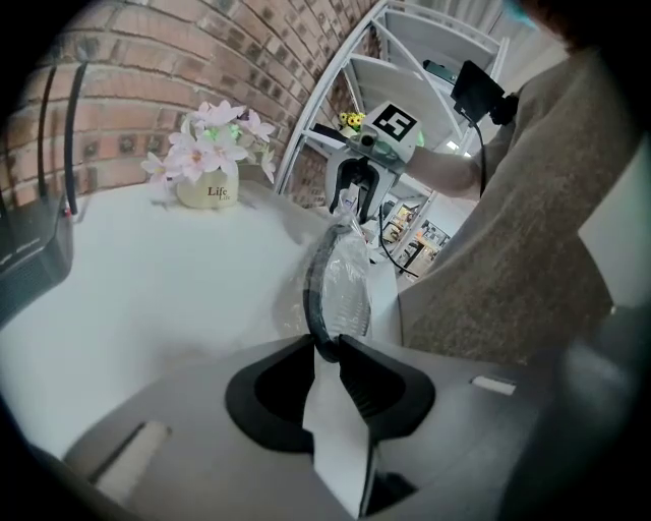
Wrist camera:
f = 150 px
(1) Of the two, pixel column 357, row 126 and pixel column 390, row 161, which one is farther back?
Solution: Pixel column 357, row 126.
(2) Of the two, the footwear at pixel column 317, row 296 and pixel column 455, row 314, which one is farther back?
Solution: Pixel column 455, row 314.
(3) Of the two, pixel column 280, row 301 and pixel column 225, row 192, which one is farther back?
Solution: Pixel column 225, row 192.
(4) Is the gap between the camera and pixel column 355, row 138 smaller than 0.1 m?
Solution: No.
